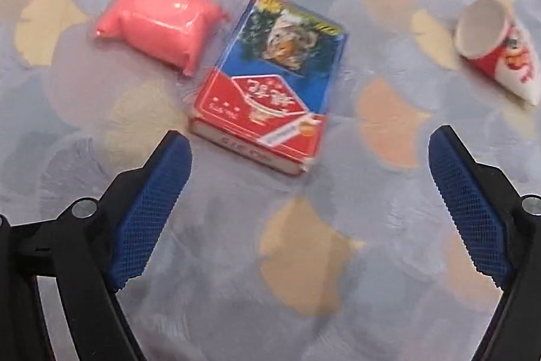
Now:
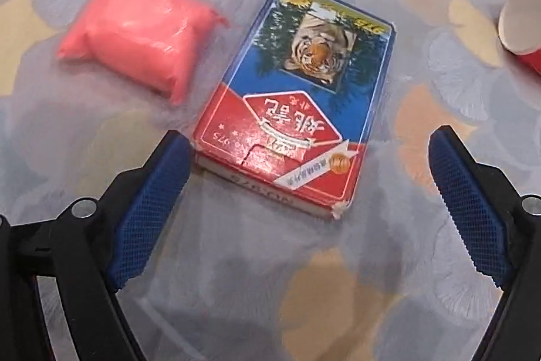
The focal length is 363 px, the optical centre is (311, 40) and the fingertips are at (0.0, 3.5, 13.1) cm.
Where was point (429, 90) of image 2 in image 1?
[388, 83]
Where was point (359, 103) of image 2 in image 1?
[319, 85]
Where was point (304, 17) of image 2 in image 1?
[277, 20]
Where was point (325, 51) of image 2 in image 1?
[293, 46]
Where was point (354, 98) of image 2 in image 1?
[315, 81]
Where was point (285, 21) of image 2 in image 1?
[262, 23]
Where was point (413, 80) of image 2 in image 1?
[375, 74]
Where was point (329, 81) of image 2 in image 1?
[297, 68]
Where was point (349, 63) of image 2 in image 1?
[312, 55]
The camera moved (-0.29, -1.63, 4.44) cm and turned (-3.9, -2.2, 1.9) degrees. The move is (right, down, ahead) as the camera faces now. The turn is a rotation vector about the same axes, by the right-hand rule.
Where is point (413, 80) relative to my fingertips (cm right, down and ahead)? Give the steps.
In image 1: (375, 74)
Lens distortion: small
Without the rotation = (375, 74) rotated by (3.9, 2.2, -1.9) degrees = (390, 47)
Shift in y = 47 - 80 = -33 px
Pixels from centre = 47 - 40 = 7 px
Depth = (focal length * move down - pixels from centre * move ahead) / shift = (363 * (-1.63) - 7 * 4.44) / (-33) = (-591.69 - 31.08) / (-33) = -622.77 / (-33) = 18.9 cm
Right of the camera ≈ 5.5 cm
Down from the camera ≈ 2.2 cm
From the fingertips = (right, down, depth) - fingertips = (5.5, 2.2, 18.9) - (0.0, 3.5, 13.1) = (5.5, -1.3, 5.8) cm
Between the fingers? no
